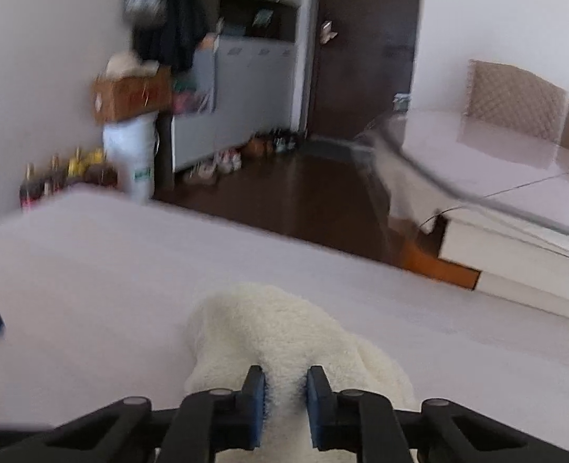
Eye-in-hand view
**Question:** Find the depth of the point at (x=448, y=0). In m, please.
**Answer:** 1.408

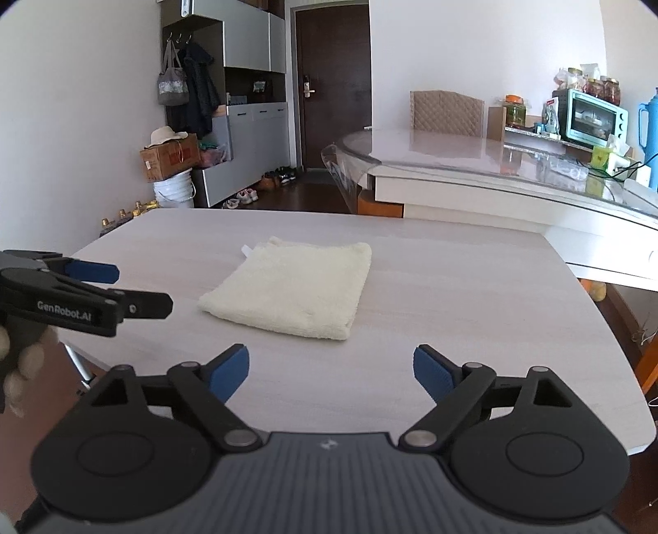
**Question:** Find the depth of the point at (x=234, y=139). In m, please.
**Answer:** 2.341

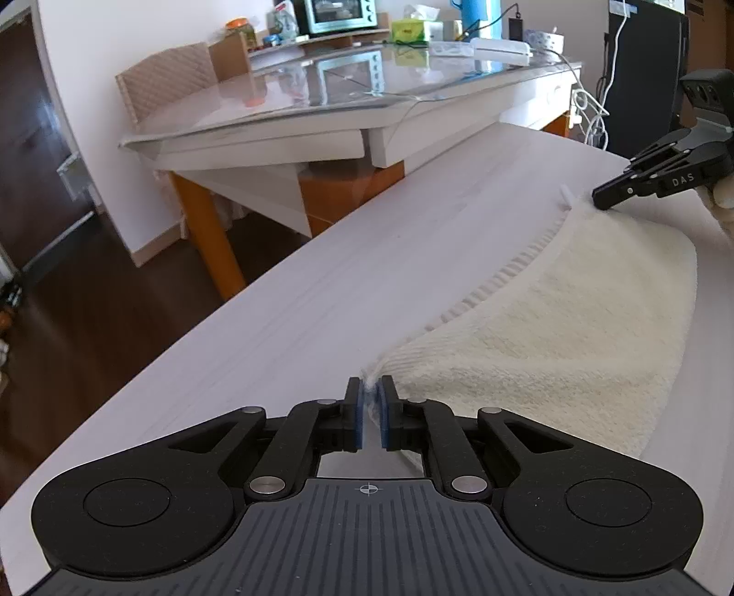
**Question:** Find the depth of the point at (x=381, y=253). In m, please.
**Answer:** 0.256

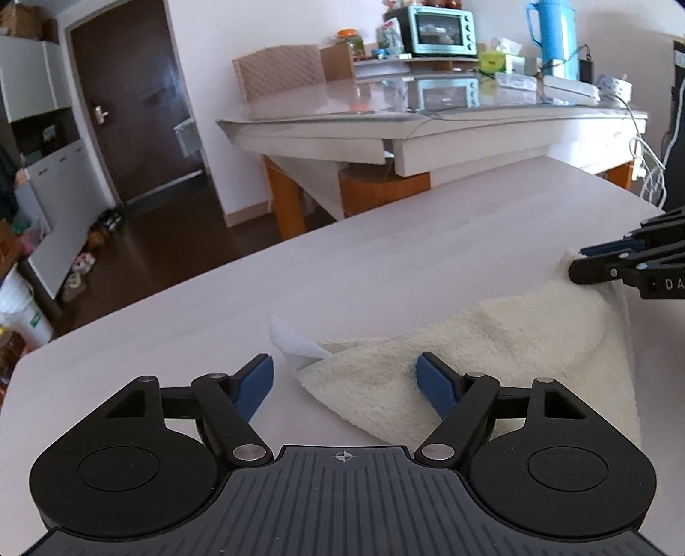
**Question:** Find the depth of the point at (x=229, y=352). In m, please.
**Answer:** 0.202

